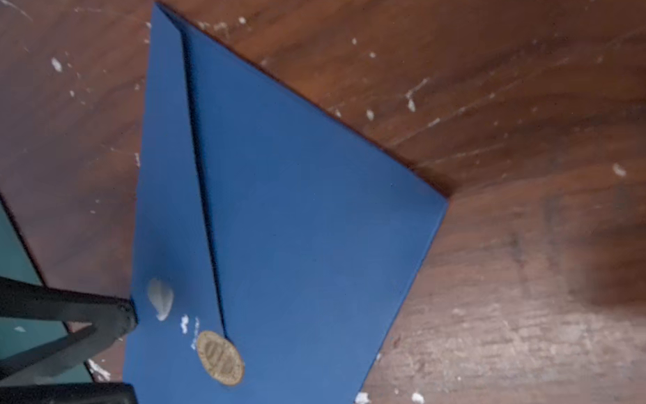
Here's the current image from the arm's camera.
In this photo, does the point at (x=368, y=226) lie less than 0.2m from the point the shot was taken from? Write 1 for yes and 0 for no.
1
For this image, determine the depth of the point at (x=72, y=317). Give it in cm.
21cm
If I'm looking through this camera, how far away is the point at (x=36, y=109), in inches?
9in
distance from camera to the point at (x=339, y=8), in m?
0.13m
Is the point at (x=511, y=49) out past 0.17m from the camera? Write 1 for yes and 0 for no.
0
